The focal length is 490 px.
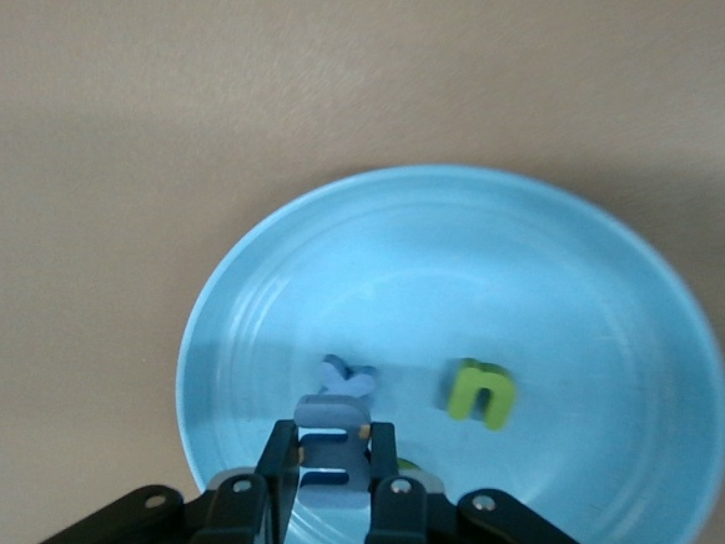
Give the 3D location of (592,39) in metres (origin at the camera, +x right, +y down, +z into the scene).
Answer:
(0.077, -0.078, 0.162)

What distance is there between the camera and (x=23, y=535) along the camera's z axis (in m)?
0.260

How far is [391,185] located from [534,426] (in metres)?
0.113

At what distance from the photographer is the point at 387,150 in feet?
0.594

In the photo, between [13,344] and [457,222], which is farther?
[13,344]

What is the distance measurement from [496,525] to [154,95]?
18.8 centimetres

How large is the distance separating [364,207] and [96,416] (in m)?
0.171

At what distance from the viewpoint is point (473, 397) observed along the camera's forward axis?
184mm

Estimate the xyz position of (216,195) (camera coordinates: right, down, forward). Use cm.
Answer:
(-5.9, -3.1, 19.6)

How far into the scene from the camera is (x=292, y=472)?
0.477ft

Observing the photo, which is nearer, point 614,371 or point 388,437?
point 388,437

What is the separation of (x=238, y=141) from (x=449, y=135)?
0.265ft

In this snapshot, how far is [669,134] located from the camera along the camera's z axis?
0.164 metres

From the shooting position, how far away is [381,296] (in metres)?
0.190

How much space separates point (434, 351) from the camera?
19.2cm

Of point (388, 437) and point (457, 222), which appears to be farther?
point (457, 222)

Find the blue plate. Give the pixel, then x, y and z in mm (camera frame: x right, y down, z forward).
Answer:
(459, 267), at (37, -2, 182)

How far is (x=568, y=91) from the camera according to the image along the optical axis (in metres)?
0.167
